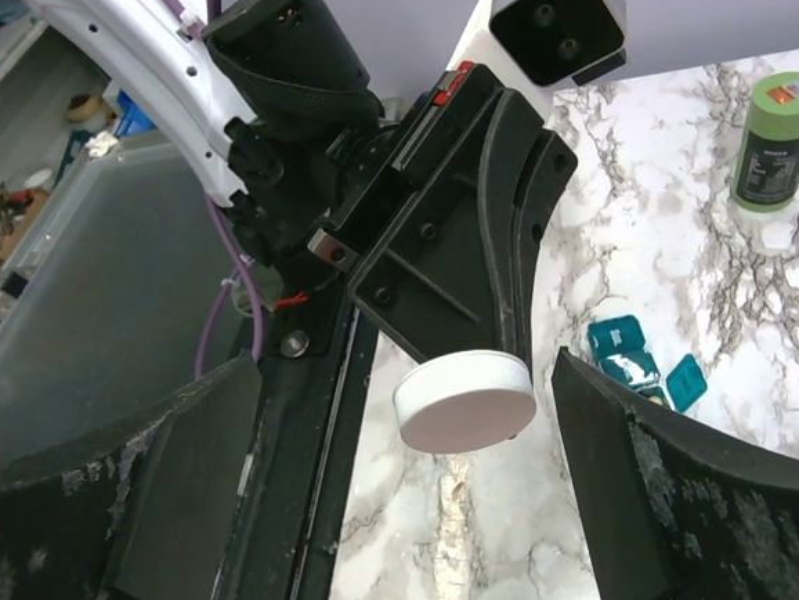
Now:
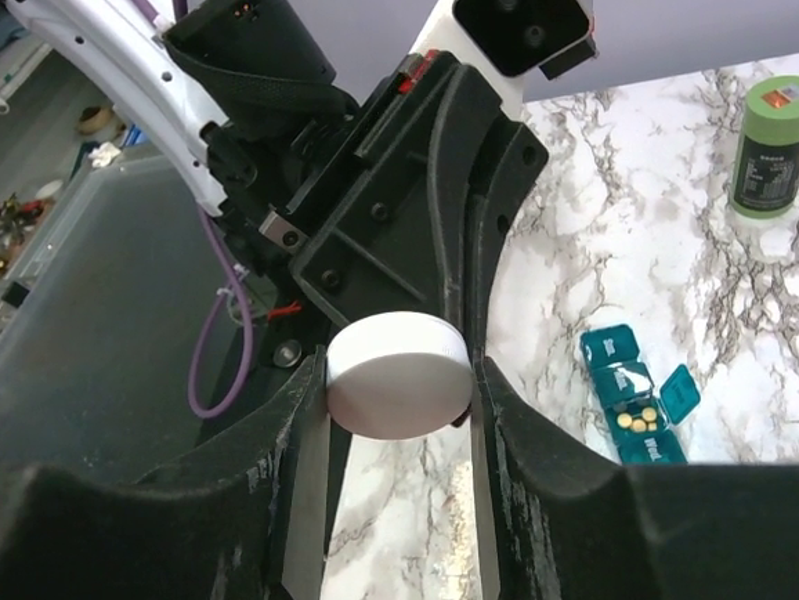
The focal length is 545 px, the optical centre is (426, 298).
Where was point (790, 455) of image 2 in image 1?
[791, 442]
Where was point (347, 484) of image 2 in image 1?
[357, 472]
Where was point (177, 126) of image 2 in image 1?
[200, 121]
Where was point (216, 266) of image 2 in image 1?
[223, 256]
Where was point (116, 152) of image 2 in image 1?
[114, 142]
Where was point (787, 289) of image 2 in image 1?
[788, 281]
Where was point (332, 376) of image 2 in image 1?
moved
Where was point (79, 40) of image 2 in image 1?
[93, 29]
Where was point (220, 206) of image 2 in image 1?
[231, 197]
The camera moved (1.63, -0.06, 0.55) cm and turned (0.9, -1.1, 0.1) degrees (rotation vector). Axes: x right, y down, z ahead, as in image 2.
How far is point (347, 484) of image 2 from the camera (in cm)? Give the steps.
Match in image 1: (357, 472)
Lens distortion: small
Corrected for the turn = (357, 472) rotated by (-0.9, 1.1, -0.1) degrees = (368, 481)
Parallax in x = 368 - 347 = 21 px
Pixels from centre = 368 - 426 = -58 px
Depth = (focal length * move right - pixels from centre * move ahead) / parallax = (545 * 1.63 - (-58) * 0.55) / 21 = (888.35 - (-31.9)) / 21 = 920.25 / 21 = 43.8 cm
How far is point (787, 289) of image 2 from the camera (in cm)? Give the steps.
Match in image 1: (788, 281)
Lens distortion: small
Corrected for the turn = (788, 281) rotated by (-0.9, 1.1, -0.1) degrees = (803, 289)
Parallax in x = 803 - 787 = 16 px
Pixels from centre = 803 - 426 = 377 px
Depth = (focal length * move right - pixels from centre * move ahead) / parallax = (545 * 1.63 - 377 * 0.55) / 16 = (888.35 - 207.35) / 16 = 681 / 16 = 42.6 cm
